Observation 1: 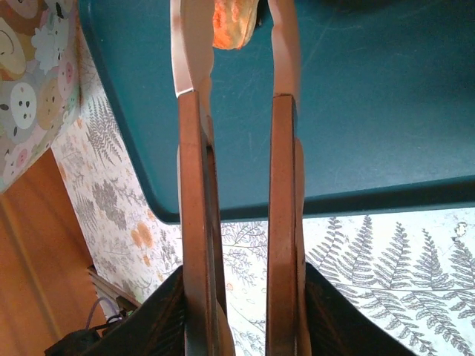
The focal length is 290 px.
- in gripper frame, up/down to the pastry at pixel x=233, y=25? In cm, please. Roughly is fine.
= up: 8
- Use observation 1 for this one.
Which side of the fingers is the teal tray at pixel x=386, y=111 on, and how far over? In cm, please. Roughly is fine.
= right: 7
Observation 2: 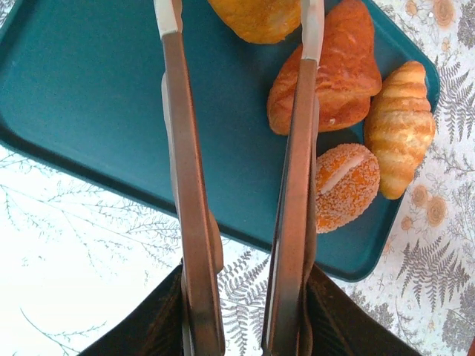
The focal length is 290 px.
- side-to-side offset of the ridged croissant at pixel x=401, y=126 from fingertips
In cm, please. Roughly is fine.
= right: 15
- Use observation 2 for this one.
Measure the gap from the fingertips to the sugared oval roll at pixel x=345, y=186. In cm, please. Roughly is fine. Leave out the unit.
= 17
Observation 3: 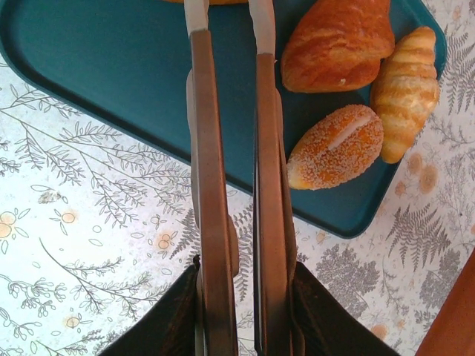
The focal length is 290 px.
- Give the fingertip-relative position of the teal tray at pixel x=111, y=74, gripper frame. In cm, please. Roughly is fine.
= left: 9, up: 5, forward: 15
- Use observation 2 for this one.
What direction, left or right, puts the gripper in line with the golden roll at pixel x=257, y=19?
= right
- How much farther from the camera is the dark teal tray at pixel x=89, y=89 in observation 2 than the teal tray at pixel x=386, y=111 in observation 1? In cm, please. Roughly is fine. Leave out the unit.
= 7
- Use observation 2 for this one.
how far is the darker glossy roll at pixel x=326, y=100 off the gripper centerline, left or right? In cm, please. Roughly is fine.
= right: 7
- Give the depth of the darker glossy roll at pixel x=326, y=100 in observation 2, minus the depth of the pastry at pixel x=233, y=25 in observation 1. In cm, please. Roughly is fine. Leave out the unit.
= 10
